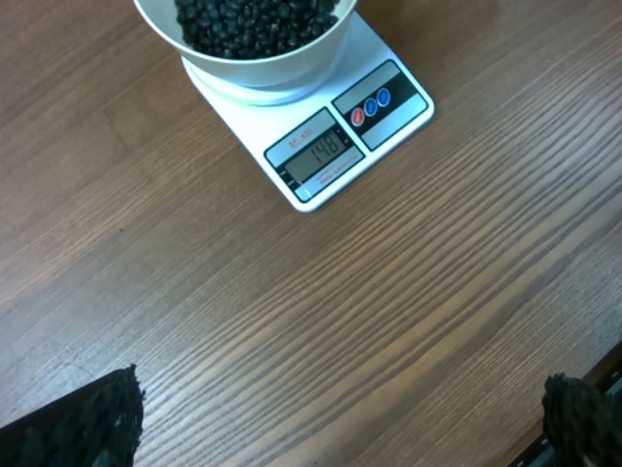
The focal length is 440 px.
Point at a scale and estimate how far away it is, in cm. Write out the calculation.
Location: (317, 129)
Opposite edges: (242, 141), (375, 34)
Apparent size = sqrt((375 - 242)^2 + (141 - 34)^2) = 171 px
True size ≈ 15.0 cm
Distance from the camera = focal length * true size / apparent size = 440 * 15.0 / 171 = 38.6 cm
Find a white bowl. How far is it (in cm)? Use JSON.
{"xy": [264, 72], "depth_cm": 30.1}
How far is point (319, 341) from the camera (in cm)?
35.6
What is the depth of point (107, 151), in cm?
37.8
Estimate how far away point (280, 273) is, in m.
0.36
